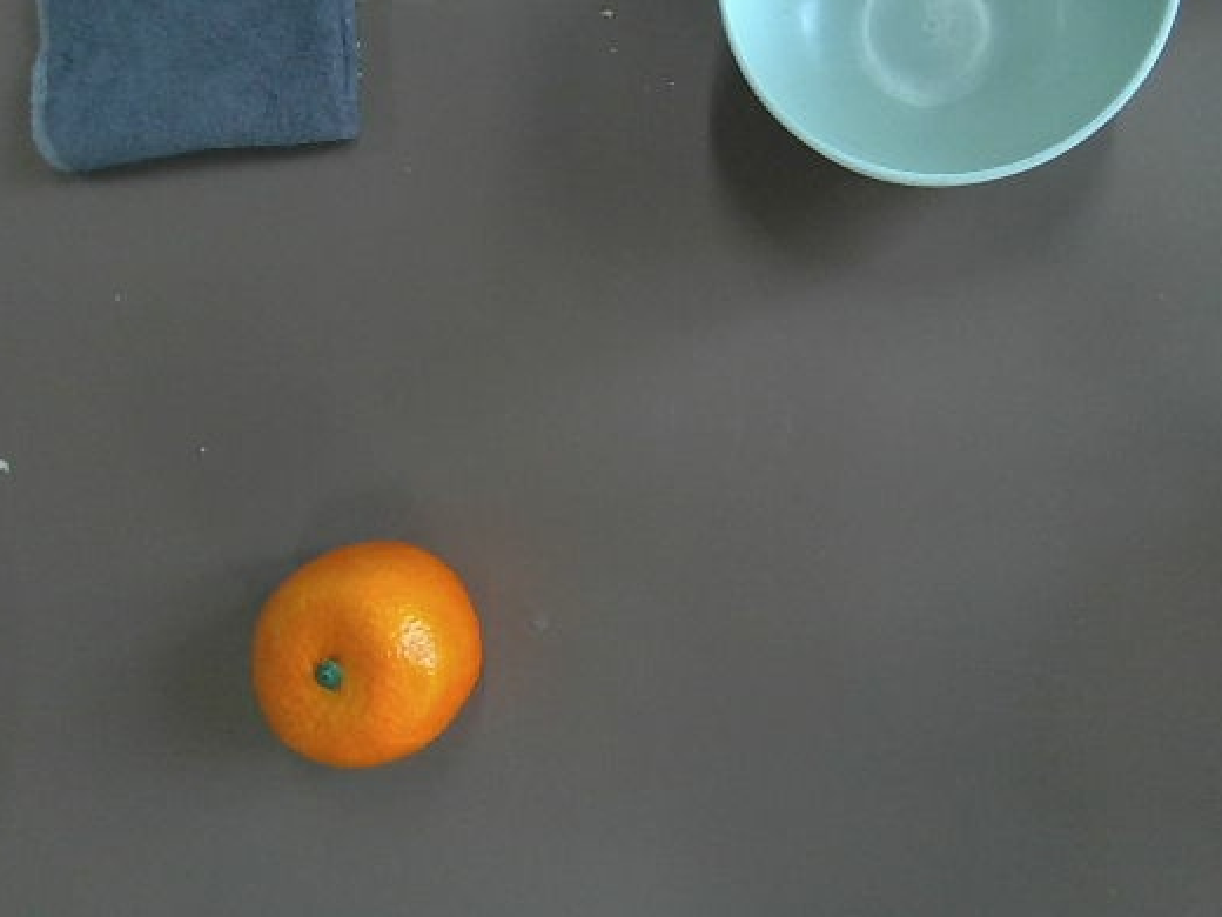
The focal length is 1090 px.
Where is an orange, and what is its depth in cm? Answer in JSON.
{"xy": [367, 650], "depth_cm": 33.6}
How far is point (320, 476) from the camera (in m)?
0.40
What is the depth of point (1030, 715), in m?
0.36
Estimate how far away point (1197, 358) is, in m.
0.36
